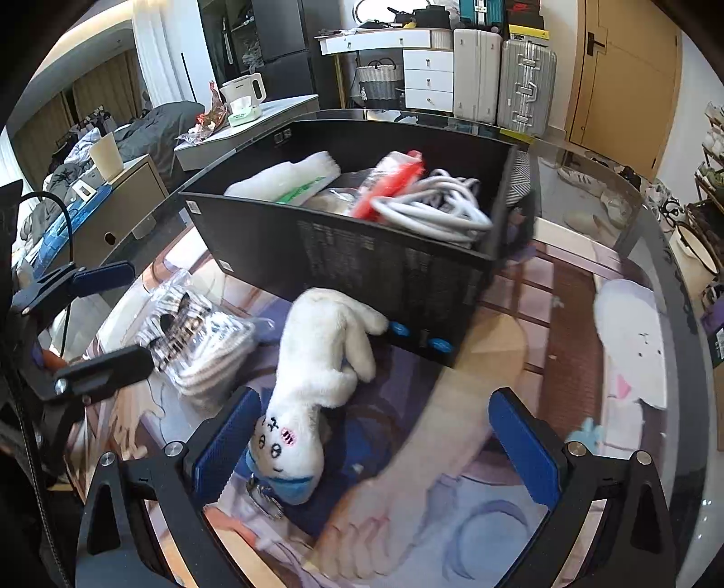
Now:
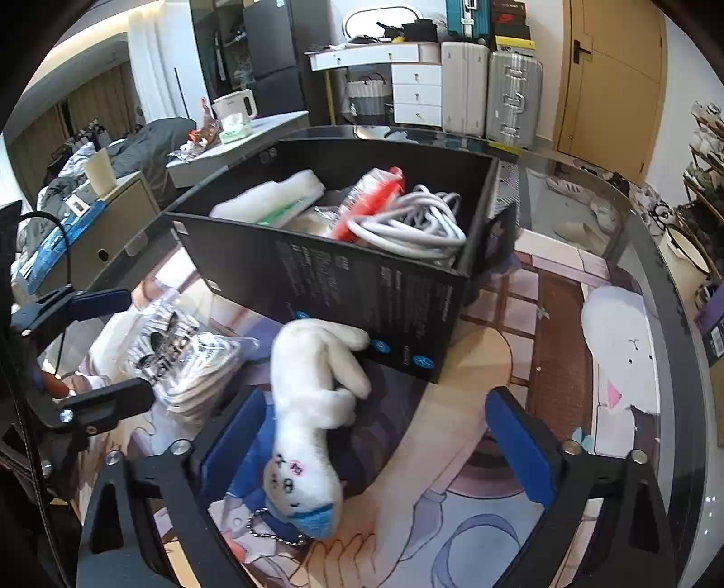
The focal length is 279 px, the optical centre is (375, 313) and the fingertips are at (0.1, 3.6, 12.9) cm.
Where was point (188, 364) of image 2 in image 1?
[200, 346]
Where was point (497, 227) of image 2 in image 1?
[517, 214]
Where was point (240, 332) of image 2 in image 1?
[254, 312]
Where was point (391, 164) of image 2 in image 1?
[410, 148]
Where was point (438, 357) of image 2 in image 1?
[456, 341]
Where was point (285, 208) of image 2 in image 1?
[302, 189]
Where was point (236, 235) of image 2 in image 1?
[254, 214]
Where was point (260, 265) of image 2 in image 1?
[277, 245]
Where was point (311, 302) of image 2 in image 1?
[330, 283]
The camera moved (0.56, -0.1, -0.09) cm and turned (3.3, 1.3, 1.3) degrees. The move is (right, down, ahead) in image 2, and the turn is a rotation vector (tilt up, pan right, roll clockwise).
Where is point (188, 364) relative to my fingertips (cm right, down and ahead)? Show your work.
Match in image 1: (200, 346)
Lens distortion: too large to triangulate
Estimated depth: about 11.9 cm
Right of the camera: about -9.7 cm
Down from the camera: about 2.6 cm
Offset = (right, down, depth) - fingertips = (-9.7, 2.6, 11.9) - (0.1, 3.6, 12.9) = (-9.8, -1.0, -1.0) cm
Would closing now pinch that exact spot? no
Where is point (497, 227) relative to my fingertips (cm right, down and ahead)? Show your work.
Match in image 1: (517, 214)
Lens distortion: too large to triangulate
Estimated depth: about 12.8 cm
Right of the camera: about 6.3 cm
Down from the camera: about -4.4 cm
Offset = (right, down, depth) - fingertips = (6.3, -4.4, 12.8) - (0.1, 3.6, 12.9) = (6.2, -8.0, -0.1) cm
Would closing now pinch that exact spot? no
